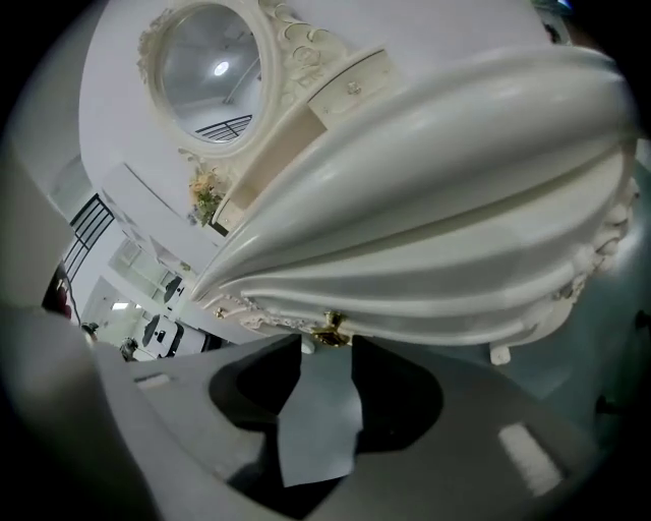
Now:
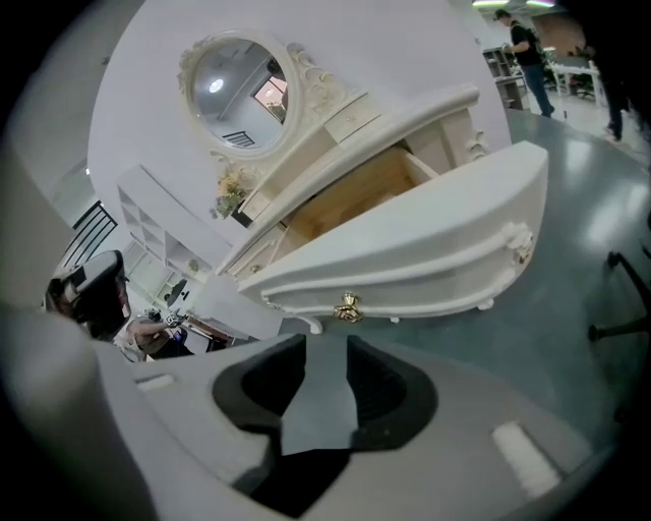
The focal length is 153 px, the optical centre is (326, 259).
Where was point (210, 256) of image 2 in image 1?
[194, 262]
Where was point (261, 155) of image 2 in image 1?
[233, 151]
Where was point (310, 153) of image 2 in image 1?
[291, 148]
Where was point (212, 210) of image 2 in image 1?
[190, 215]
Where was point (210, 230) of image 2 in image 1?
[196, 232]
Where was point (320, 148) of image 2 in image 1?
[306, 135]
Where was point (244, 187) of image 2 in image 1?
[219, 191]
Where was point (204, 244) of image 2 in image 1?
[190, 248]
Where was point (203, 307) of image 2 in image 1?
[190, 318]
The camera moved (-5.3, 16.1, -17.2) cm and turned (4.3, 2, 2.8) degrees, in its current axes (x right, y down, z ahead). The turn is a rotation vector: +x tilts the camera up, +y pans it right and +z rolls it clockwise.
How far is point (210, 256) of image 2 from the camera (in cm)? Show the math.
Match in image 1: (194, 262)
Lens distortion: too large to triangulate
Depth by eye ≈ 107.9 cm
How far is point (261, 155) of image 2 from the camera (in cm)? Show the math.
Match in image 1: (233, 151)
Lens distortion: too large to triangulate
Depth by eye ≈ 60.0 cm
